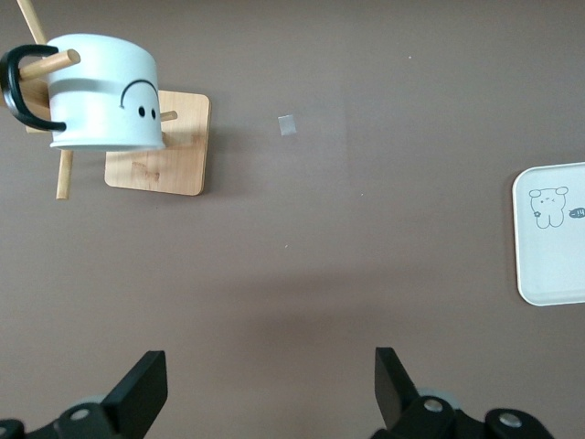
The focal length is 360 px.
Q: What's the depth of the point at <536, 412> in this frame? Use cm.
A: about 58 centimetres
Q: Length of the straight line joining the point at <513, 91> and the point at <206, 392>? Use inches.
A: about 27 inches
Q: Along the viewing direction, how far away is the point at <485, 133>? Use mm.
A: about 550 millimetres
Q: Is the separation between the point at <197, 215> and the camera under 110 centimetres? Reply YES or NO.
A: YES
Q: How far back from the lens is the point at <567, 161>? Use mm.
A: about 547 millimetres
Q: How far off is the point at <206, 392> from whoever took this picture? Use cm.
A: about 60 centimetres
